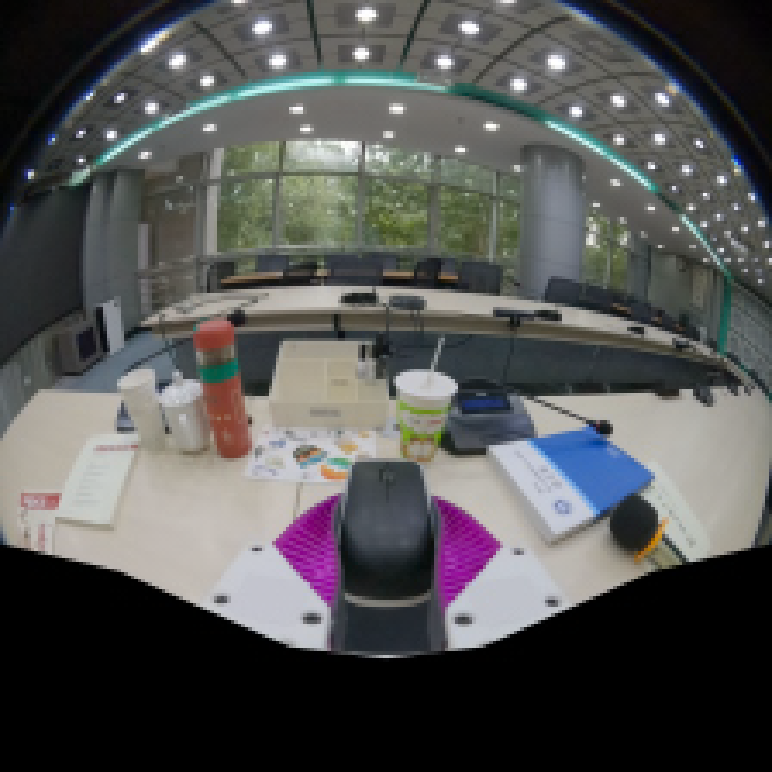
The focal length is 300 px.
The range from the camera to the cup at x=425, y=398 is 410 millimeters.
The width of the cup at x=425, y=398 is 69 millimeters.
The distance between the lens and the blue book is 394 millimeters.
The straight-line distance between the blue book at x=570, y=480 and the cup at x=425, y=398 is 272 millimeters.
